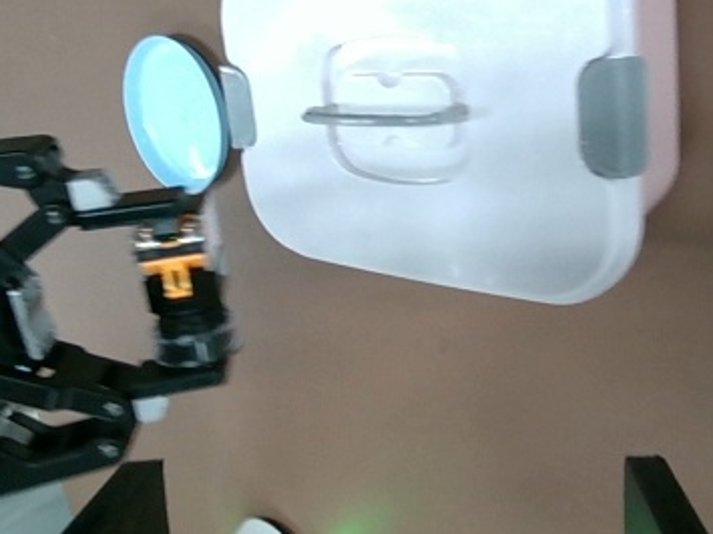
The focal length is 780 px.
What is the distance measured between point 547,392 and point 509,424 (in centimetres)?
6.3

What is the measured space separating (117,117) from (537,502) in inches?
26.97

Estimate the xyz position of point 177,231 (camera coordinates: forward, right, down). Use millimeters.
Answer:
(329, -72, -15)

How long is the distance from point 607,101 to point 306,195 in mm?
261

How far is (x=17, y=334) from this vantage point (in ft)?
1.094

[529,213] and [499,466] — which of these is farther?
[499,466]

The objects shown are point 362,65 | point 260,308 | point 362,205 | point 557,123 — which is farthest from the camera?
point 260,308

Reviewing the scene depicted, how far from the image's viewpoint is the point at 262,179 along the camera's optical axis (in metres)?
0.616

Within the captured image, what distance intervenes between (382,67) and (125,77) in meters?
0.524

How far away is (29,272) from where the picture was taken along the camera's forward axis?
0.331 m

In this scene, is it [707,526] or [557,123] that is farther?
[707,526]

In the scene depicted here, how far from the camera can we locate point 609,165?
0.404 metres

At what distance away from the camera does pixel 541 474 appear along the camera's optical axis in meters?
0.727

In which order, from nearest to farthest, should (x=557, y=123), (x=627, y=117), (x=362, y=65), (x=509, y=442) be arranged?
(x=627, y=117) < (x=557, y=123) < (x=362, y=65) < (x=509, y=442)

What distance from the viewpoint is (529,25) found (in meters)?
0.412

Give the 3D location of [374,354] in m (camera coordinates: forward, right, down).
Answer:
(0.827, 0.021, 0.090)

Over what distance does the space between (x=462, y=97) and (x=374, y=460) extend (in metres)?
0.531

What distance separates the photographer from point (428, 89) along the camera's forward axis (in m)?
0.477

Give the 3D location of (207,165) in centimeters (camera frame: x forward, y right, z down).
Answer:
(90.8, -16.8, -11.8)

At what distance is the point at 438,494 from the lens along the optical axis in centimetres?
83.4

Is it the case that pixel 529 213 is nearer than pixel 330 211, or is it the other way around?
pixel 529 213

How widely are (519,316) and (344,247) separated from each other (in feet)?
0.628

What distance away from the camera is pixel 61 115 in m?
1.111
